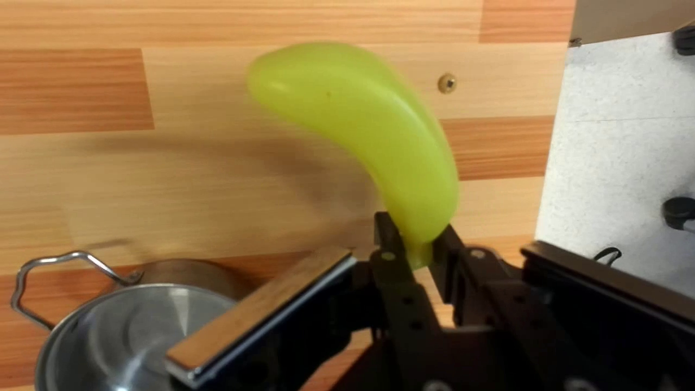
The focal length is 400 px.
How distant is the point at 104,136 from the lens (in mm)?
164

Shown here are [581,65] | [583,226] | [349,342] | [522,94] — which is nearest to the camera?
[349,342]

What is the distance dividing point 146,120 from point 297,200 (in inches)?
2.79

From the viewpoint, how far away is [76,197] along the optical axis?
0.171 metres

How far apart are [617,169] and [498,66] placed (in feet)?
2.878

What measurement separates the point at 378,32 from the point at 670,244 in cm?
112.5

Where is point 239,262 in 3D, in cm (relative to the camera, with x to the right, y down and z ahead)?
(-5.2, 3.1, 19.1)

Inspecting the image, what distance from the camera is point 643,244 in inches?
37.48

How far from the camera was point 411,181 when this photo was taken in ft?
0.434

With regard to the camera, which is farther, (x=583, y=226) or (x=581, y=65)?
(x=583, y=226)

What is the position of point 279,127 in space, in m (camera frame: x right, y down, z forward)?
(-0.029, -0.030, 0.171)

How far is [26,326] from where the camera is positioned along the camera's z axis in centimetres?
18.9

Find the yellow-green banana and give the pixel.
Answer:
(368, 119)

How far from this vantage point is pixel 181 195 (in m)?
0.176

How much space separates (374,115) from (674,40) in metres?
0.975

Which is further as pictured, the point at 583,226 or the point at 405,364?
the point at 583,226

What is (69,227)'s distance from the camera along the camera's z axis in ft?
0.575

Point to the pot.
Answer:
[136,336]

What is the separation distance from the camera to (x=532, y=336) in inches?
3.34
